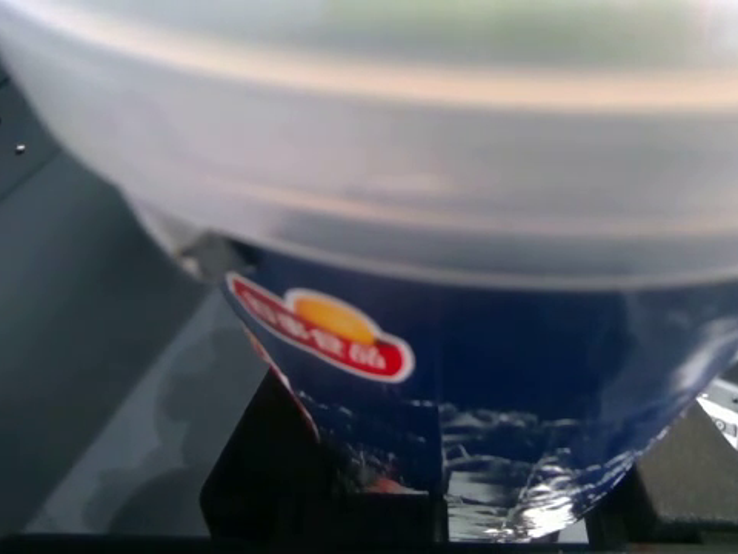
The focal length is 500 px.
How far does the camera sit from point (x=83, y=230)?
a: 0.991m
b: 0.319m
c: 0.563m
b

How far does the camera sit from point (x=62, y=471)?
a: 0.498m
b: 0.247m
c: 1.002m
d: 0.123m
b

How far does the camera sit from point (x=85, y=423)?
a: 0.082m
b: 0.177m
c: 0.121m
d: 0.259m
d

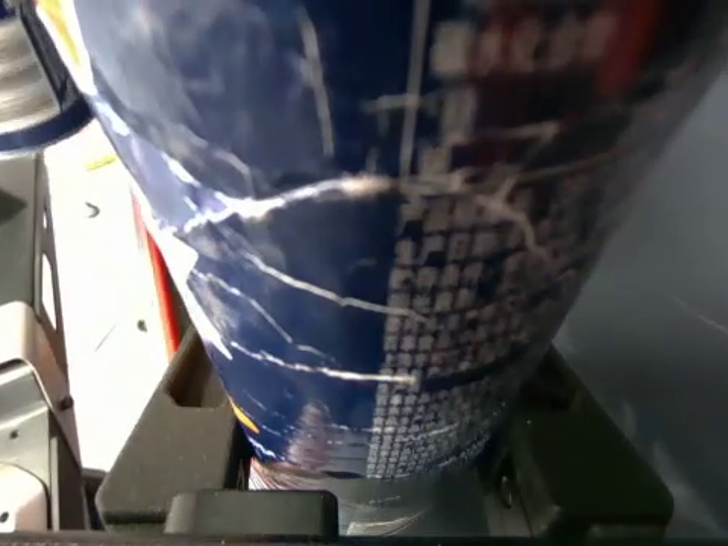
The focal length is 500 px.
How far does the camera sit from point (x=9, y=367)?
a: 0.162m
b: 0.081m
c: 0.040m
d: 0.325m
d

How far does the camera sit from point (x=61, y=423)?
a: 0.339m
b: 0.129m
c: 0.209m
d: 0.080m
a

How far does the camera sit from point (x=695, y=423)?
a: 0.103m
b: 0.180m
b

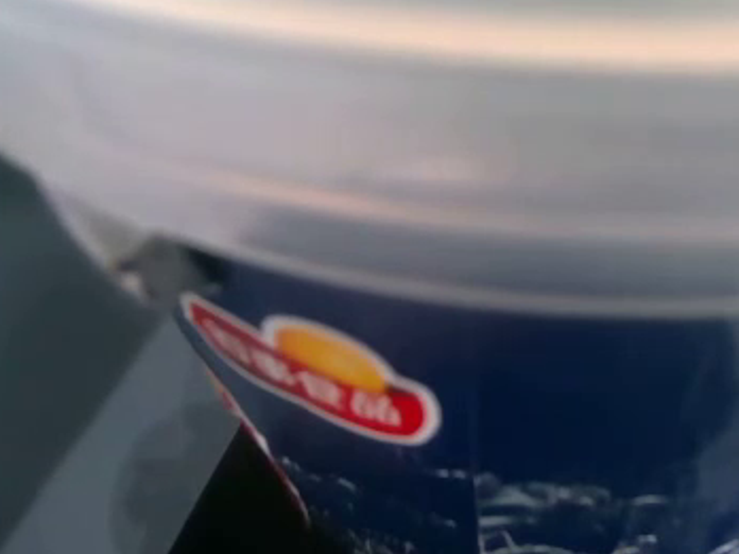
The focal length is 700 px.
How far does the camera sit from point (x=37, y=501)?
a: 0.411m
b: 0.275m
b

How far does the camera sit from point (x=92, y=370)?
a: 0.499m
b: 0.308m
b

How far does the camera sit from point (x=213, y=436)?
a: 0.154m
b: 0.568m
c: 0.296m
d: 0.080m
c

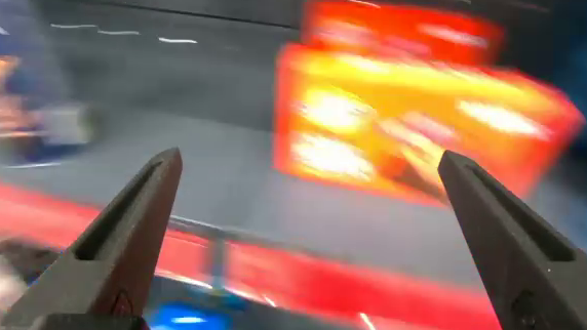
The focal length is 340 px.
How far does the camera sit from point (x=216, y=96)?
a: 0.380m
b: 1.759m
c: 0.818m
a

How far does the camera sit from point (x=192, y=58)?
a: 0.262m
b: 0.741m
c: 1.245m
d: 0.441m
d

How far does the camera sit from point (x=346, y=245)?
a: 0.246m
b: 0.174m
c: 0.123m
a

